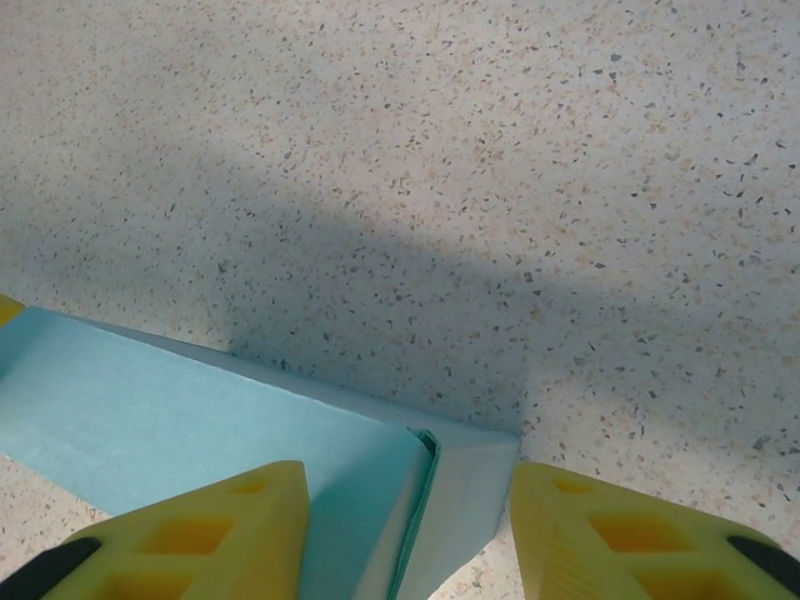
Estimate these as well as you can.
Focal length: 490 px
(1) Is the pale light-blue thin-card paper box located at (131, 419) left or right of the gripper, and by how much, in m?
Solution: Should be 0.069 metres left.
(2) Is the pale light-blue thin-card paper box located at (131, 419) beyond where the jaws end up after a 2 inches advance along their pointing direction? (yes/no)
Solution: No
